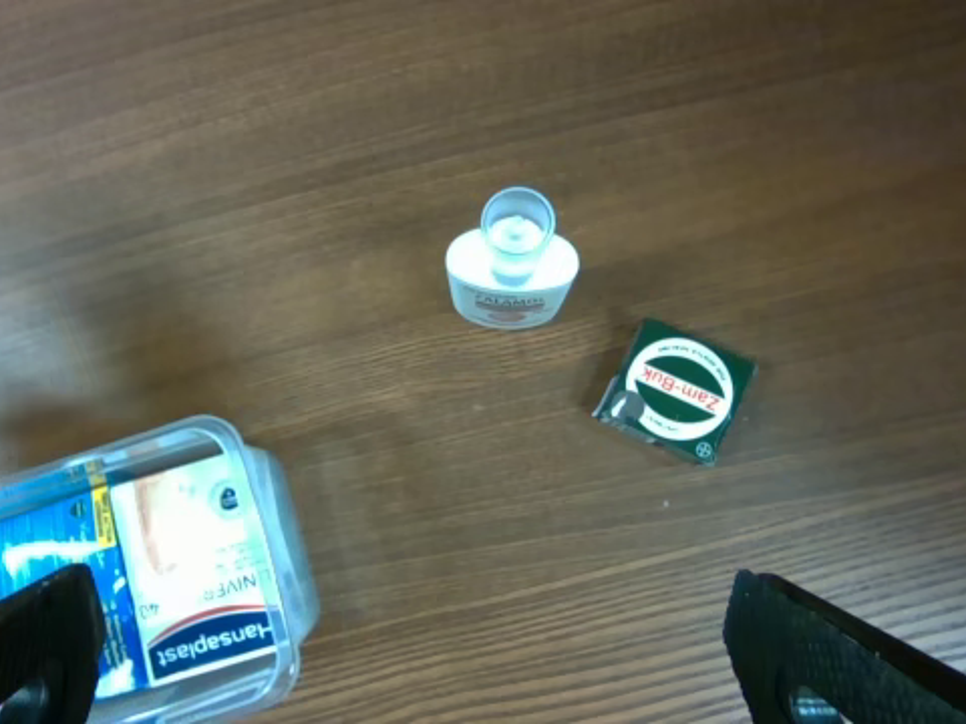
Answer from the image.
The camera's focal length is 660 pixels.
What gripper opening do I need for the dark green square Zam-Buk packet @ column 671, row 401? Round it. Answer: 6 cm wide.
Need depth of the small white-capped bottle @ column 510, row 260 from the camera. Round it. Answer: Around 29 cm.
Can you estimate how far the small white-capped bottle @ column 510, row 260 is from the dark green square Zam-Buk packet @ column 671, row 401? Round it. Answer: Close to 14 cm.
